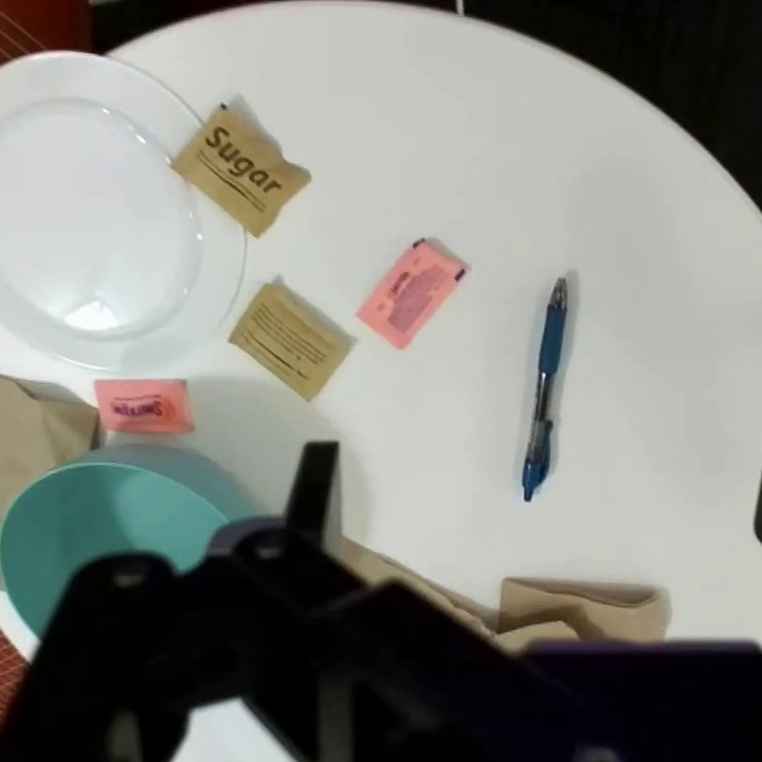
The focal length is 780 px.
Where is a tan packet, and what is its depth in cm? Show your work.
Position in the image: (233, 162)
Edge pixels: (197, 133), (282, 205)
Span in the image = √((282 − 197)² + (205 − 133)²) = 111 px
True span ≈ 5.7 cm
Depth = focal length × true span / span in the image = 780 × 5.7 / 111 = 40.1 cm
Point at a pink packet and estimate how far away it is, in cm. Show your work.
Position in the image: (412, 292)
Edge pixels: (378, 332), (443, 254)
Span in the image = √((443 − 378)² + (332 − 254)²) = 102 px
True span ≈ 5.9 cm
Depth = focal length × true span / span in the image = 780 × 5.9 / 102 = 45.1 cm
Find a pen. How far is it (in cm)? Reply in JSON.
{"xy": [552, 331], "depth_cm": 42.8}
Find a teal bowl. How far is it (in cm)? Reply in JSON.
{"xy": [144, 499], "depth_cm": 52.1}
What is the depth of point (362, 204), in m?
0.421
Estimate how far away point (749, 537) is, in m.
0.470
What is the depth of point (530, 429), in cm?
46.1
